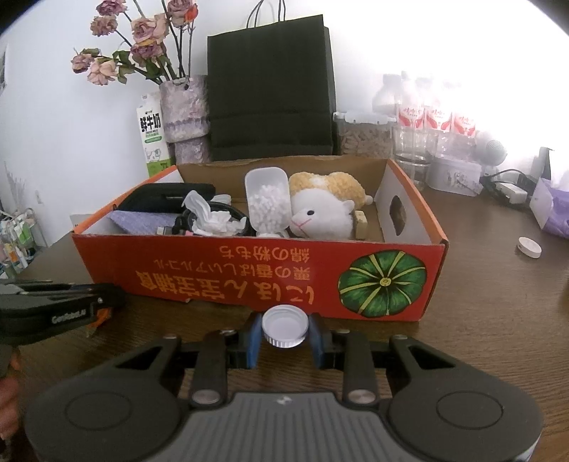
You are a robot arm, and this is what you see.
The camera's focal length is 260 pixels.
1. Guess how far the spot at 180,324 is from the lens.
7.8 in.
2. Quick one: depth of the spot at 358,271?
6.4 in.
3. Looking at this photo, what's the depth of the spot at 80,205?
36.4 in.
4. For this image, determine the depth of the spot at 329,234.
9.7 in.
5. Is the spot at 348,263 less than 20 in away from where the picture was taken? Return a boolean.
True
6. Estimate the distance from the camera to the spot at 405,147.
17.3 in.
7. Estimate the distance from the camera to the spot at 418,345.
3.1 in.
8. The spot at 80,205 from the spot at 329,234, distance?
47.6 in.
